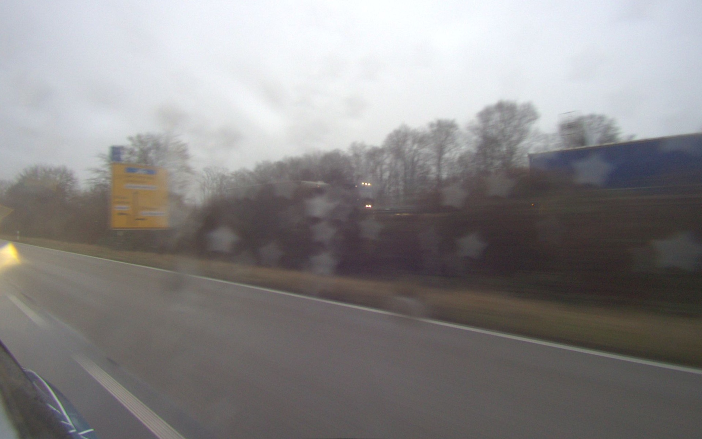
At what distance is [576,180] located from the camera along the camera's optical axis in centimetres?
1068

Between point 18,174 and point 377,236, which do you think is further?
point 18,174

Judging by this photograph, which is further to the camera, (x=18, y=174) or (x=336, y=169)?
(x=18, y=174)

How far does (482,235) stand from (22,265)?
17678 mm

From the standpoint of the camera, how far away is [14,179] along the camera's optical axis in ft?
218

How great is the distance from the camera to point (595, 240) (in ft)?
26.8

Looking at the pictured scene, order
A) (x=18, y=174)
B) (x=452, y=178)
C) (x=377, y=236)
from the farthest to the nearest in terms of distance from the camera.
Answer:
(x=18, y=174)
(x=377, y=236)
(x=452, y=178)

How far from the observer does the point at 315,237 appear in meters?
14.5

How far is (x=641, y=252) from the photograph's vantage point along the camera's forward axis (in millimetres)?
7756

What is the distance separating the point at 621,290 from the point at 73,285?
42.9 feet

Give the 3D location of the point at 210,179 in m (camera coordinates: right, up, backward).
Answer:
(-8.79, 2.42, -23.65)

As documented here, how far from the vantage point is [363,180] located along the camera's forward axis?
51.6 feet

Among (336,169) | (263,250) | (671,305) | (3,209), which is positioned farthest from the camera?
(3,209)

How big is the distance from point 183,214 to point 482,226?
19.2 m

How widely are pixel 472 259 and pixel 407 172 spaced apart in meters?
12.6

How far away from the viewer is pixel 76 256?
60.8ft

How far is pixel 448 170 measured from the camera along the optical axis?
11.6 meters

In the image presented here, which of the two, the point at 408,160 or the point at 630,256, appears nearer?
the point at 630,256

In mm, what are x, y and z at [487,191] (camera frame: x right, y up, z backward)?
(4502, 840, -11566)

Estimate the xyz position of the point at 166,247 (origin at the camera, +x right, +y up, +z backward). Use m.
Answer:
(-12.83, -2.05, -26.15)

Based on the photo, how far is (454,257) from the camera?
11.5m

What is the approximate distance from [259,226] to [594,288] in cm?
1425

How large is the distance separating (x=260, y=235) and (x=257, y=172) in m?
3.10
